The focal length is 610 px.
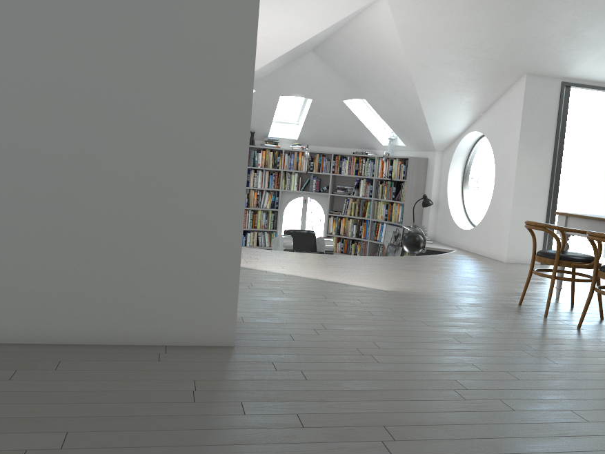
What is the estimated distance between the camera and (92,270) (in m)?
3.16

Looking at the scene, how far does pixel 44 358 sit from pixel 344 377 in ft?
4.70

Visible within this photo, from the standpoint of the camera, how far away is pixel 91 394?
2.54 meters

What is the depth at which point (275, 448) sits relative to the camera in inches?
85.7

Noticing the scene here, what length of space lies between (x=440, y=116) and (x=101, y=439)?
7.60 m

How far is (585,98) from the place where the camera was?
2198 centimetres

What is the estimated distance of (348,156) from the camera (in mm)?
11686

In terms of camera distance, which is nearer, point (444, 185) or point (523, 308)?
point (523, 308)

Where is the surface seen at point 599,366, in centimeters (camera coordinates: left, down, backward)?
(-171, 81, -350)

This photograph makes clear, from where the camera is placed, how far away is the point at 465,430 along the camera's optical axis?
2.46 metres

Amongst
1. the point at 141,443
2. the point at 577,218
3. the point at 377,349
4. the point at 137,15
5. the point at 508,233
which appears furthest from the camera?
the point at 508,233

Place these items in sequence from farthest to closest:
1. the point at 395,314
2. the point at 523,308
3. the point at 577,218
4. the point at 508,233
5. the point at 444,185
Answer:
the point at 444,185 > the point at 508,233 > the point at 577,218 > the point at 523,308 > the point at 395,314

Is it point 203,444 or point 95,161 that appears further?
point 95,161

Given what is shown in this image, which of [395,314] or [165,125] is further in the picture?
[395,314]

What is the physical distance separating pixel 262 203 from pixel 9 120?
8561 mm

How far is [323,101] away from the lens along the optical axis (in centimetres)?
1065

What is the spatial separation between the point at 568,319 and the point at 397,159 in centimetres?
621

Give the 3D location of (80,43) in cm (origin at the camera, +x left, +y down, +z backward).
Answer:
(109, -90, -303)

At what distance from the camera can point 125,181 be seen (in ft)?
10.3

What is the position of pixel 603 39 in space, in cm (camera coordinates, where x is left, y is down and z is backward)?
(-352, -219, -706)

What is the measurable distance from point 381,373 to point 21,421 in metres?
1.65

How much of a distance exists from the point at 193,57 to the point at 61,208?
1.01 meters

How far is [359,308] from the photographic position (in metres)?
4.53
